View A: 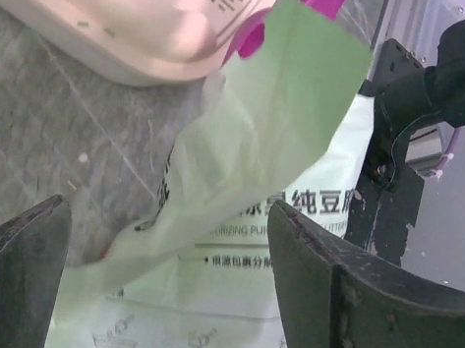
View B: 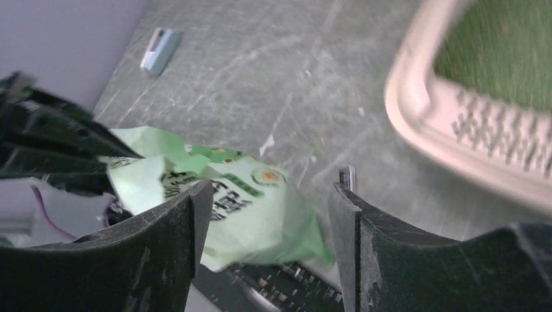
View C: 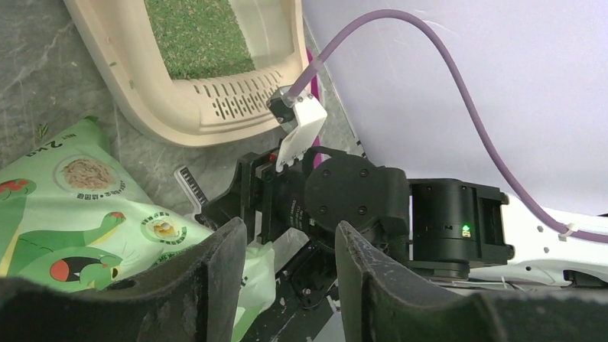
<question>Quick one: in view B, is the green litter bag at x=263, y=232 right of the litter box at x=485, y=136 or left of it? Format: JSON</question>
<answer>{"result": "left"}</answer>
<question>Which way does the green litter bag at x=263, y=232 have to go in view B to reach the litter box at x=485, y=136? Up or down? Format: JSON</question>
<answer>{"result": "up"}</answer>
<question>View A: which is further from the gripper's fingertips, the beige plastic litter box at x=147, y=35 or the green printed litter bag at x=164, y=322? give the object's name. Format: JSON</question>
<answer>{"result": "beige plastic litter box"}</answer>
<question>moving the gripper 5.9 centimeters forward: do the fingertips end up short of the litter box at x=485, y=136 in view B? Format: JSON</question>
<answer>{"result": true}</answer>
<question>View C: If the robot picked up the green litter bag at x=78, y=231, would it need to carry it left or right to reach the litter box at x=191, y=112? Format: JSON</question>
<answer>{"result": "right"}</answer>
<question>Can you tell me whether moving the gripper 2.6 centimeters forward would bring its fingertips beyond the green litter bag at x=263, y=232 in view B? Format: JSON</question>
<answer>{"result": true}</answer>
